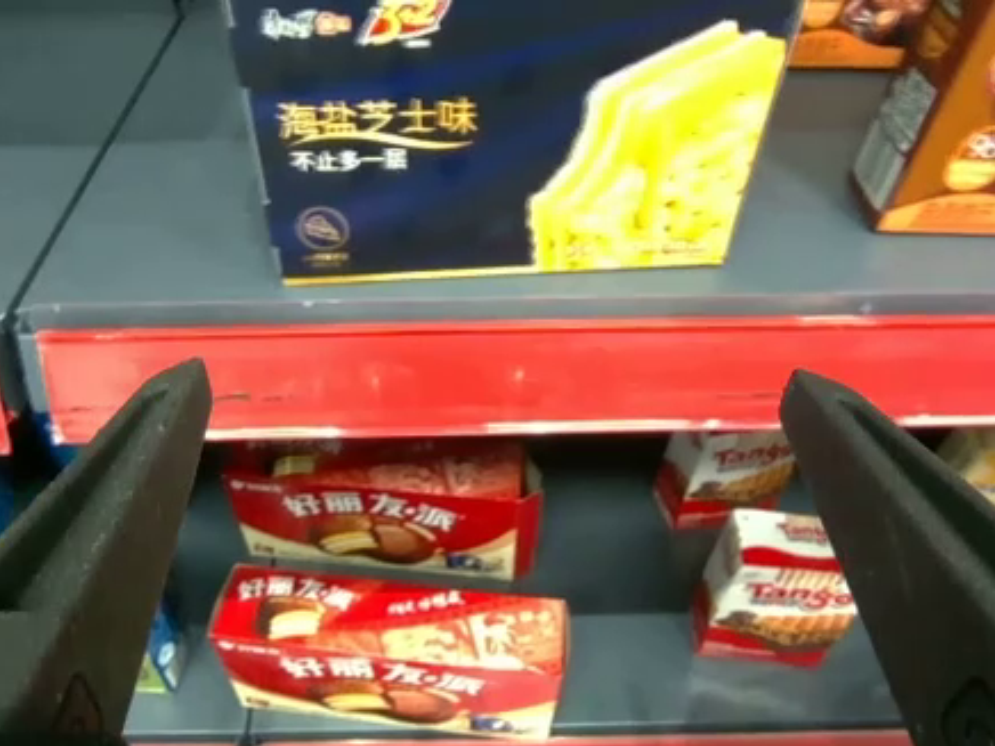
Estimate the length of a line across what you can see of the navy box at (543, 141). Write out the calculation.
Actual size ≈ 16.1 cm
Opposite edges: (254, 141), (761, 141)
Size in the image = 761 - 254 = 507 px
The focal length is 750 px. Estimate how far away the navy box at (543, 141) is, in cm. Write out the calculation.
Depth = focal length * actual size / size in the image = 750 * 16.1 / 507 = 23.8 cm
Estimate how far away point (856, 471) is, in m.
0.099
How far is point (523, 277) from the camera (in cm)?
27.2
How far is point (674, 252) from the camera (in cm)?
27.0
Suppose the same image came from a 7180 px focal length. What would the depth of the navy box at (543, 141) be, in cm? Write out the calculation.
Depth = focal length * actual size / size in the image = 7180 * 16.1 / 507 = 228.0 cm
